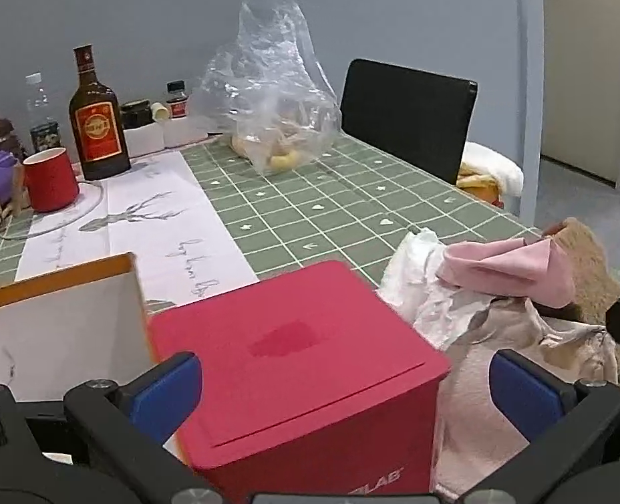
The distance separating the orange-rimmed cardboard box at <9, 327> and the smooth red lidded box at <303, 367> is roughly 9.6 inches.
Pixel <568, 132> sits 104.0 inches from the camera.
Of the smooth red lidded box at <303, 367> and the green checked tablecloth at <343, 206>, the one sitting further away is the green checked tablecloth.
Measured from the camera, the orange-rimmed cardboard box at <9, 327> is 12.5 inches away.
